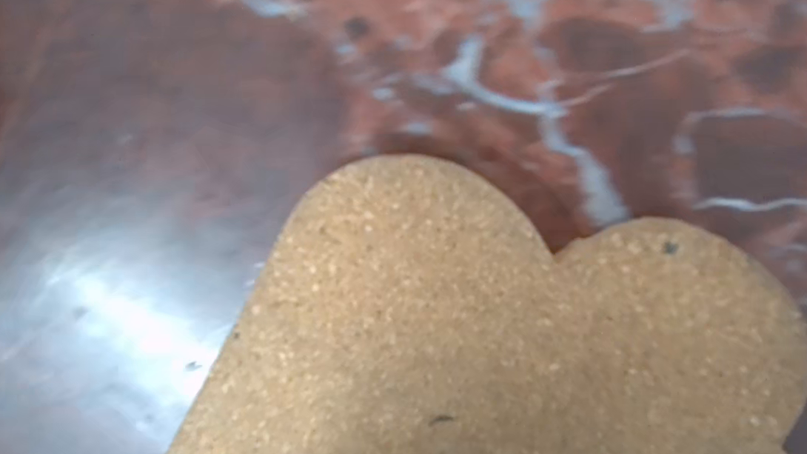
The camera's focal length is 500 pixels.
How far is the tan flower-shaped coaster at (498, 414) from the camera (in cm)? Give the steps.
True size ≈ 11.0 cm
Opposite edges: (180, 428), (791, 428)
Apparent size = 791 − 180 = 611 px
Depth = focal length × true size / apparent size = 500 × 11.0 / 611 = 9.0 cm
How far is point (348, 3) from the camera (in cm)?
7.8
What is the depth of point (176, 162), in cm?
8.4
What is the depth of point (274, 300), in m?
0.08
